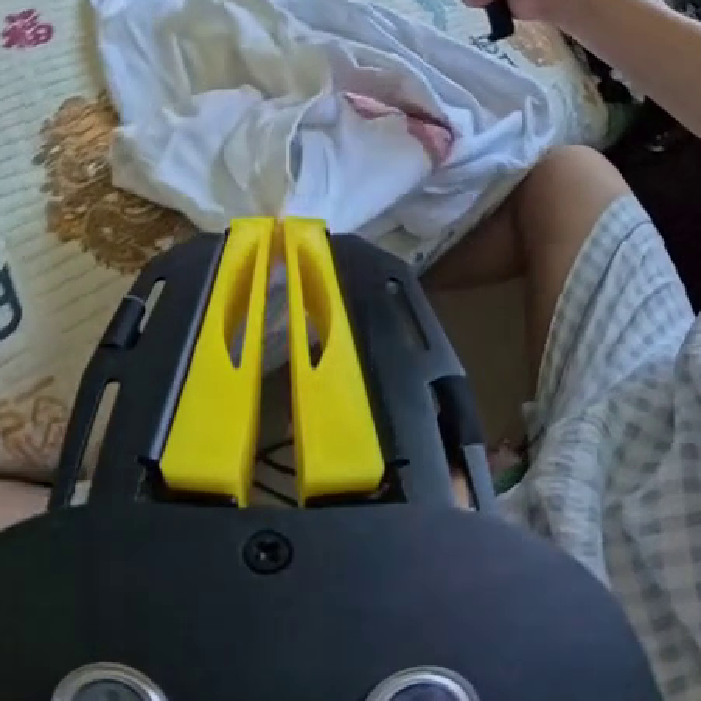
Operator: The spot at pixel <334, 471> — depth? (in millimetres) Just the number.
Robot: 71
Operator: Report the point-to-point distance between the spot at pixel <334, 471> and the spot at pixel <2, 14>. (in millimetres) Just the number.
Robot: 444
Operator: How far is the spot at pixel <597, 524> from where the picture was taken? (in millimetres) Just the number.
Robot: 276
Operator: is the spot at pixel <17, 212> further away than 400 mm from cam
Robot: No.
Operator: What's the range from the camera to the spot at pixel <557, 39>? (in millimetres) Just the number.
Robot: 685
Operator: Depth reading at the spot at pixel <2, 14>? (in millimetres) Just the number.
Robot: 218
